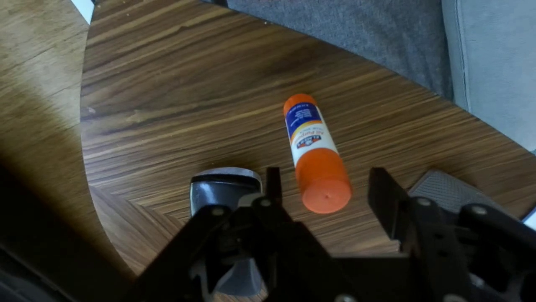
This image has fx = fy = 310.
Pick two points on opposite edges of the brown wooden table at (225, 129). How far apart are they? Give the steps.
Actual size ≈ 31.2 cm
Edge pixels: (81, 140), (464, 111)
Size in the image = √((464 − 81)² + (140 − 111)²) = 384 px
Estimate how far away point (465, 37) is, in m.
0.601
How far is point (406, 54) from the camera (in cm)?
73.6
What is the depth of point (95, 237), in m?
1.483
